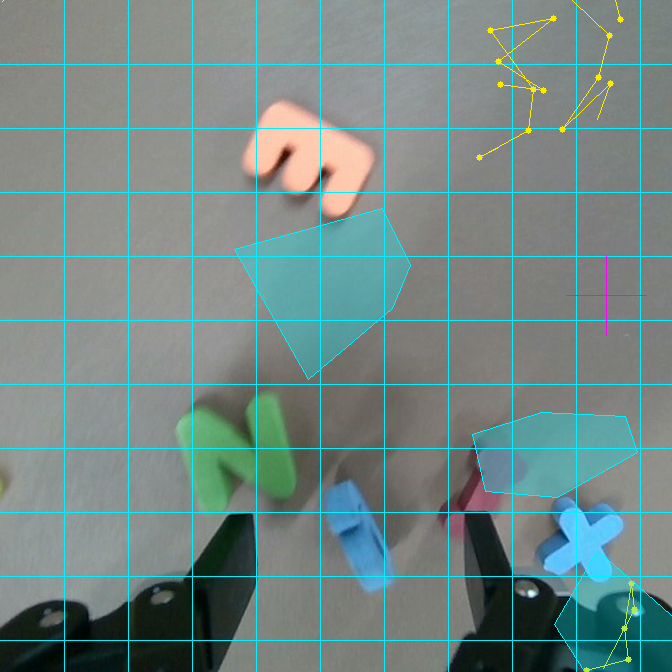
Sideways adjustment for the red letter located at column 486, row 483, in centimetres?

right 3.9 centimetres

